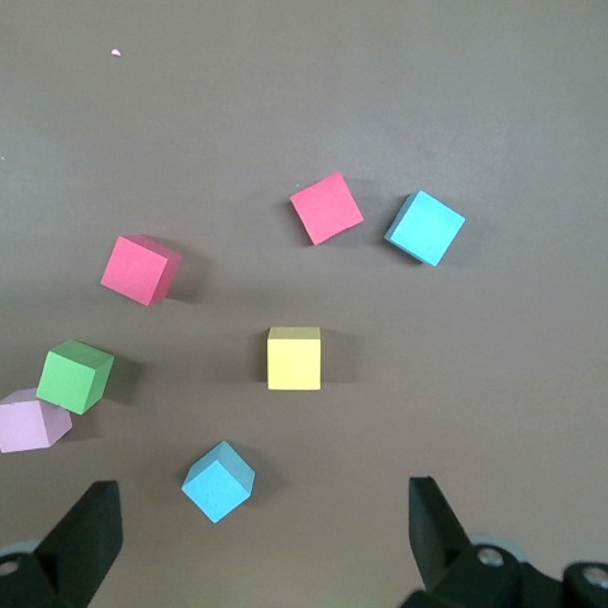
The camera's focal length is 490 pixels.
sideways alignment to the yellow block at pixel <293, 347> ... 0.4 in to the right
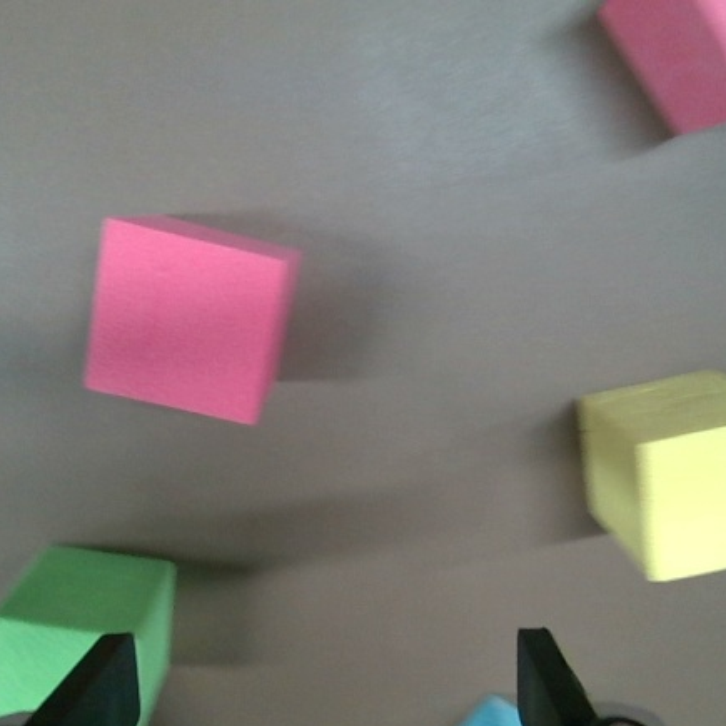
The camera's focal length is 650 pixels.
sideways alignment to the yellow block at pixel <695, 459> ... 5.1 in to the right
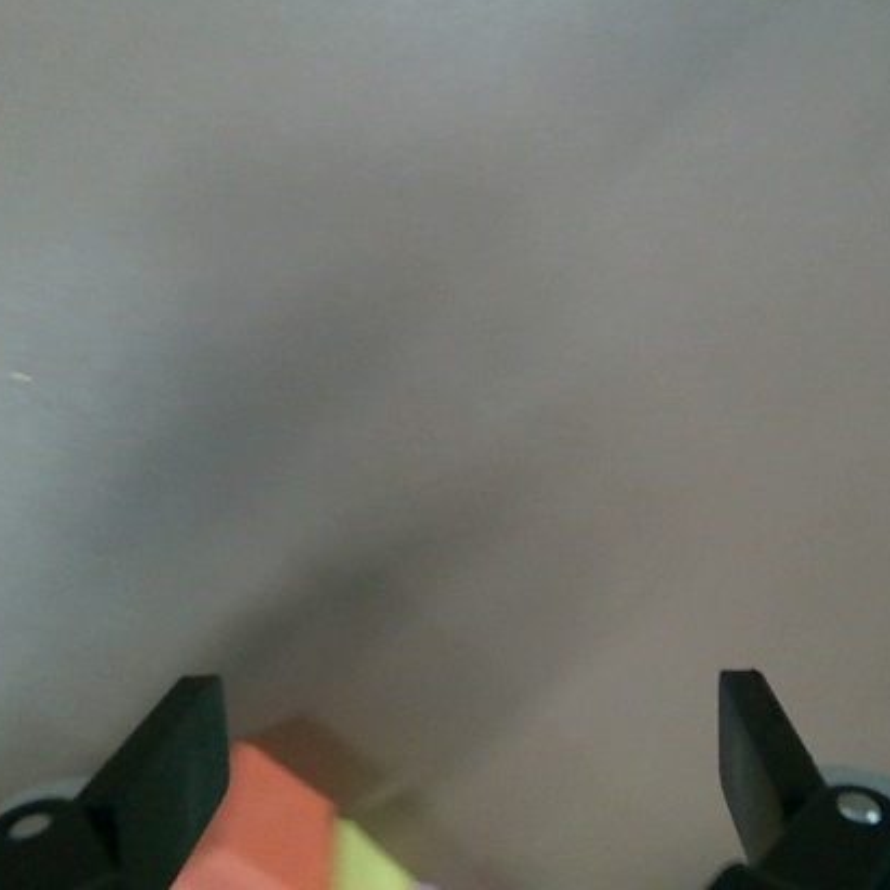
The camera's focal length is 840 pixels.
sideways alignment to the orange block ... 3.9 in to the left
